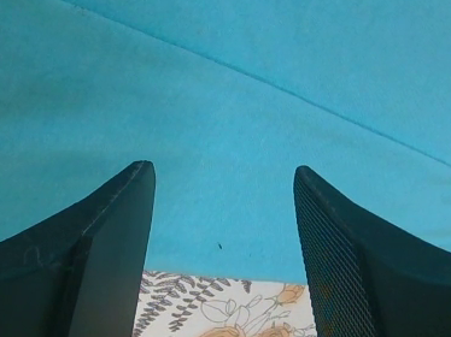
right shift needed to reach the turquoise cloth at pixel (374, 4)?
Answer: yes
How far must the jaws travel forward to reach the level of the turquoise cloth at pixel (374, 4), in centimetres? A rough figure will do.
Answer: 9 cm
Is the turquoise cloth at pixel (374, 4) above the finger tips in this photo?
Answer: yes
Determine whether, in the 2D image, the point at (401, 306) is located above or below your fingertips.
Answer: below
